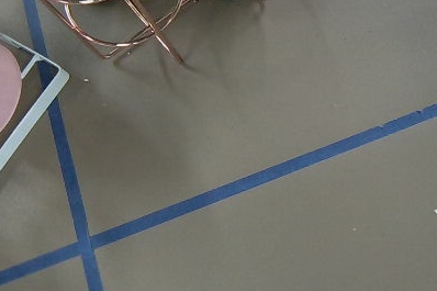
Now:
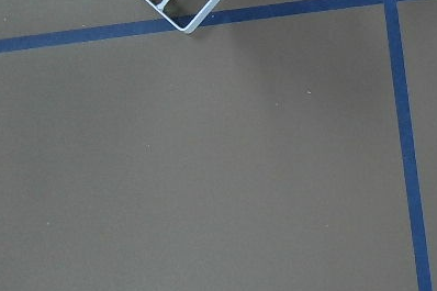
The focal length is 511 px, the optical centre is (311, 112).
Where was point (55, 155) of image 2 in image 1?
out of view
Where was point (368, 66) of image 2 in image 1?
out of view
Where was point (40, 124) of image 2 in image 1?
out of view
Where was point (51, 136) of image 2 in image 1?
out of view
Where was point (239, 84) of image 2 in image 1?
out of view
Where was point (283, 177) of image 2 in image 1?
out of view
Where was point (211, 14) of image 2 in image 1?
out of view
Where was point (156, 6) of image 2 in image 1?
out of view
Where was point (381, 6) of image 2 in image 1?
[78, 258]
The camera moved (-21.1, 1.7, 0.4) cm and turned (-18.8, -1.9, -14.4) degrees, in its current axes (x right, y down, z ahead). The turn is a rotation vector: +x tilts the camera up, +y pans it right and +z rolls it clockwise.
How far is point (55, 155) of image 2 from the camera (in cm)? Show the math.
Match in image 1: out of view, so can't triangulate
Estimated depth ≈ 38.2 cm
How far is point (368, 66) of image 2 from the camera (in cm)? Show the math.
Match in image 1: out of view, so can't triangulate
Estimated depth ≈ 37.4 cm
